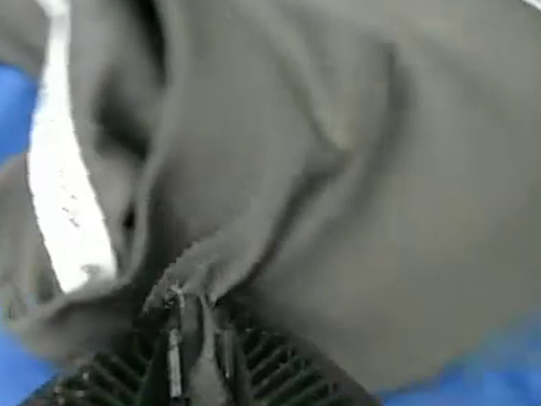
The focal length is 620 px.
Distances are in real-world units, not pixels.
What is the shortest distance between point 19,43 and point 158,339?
0.084 metres

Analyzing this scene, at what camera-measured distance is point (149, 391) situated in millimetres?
102

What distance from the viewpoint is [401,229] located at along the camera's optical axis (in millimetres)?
137

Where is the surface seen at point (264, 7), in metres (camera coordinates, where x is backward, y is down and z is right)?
(-0.144, -0.045, -0.001)

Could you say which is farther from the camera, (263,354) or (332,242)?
(332,242)

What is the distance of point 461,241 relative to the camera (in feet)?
0.451

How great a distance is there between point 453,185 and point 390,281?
2.5 centimetres

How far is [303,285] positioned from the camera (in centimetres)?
13.7

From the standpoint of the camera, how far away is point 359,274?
137 millimetres

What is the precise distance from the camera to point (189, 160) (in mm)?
136

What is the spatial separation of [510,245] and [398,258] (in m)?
0.024

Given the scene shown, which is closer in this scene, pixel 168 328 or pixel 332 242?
pixel 168 328

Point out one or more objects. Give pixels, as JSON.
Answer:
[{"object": "grey shirt", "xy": [379, 164]}]

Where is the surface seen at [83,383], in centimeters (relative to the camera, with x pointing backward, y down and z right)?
(-9.8, 2.9, -3.0)

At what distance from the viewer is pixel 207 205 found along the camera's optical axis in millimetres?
136

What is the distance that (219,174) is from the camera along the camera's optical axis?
137 millimetres
